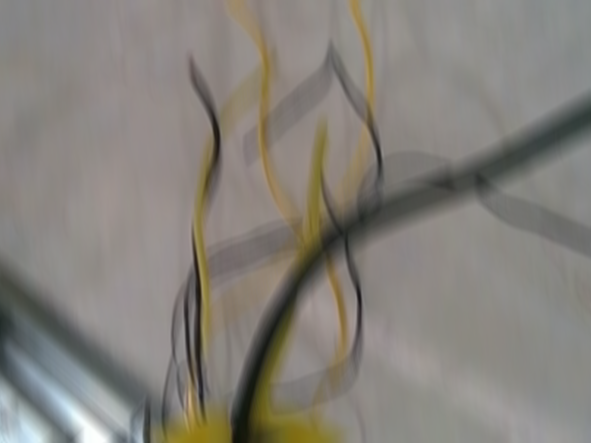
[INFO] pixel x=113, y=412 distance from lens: 31.6 cm.
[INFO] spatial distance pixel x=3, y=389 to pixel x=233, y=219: 23.8 cm.
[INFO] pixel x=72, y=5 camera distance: 31.5 cm.
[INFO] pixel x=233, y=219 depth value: 26.4 cm.
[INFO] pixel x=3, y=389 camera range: 37.8 cm.
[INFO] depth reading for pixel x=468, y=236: 21.0 cm.
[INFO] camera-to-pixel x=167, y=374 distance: 29.1 cm.
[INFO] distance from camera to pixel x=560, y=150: 19.3 cm.
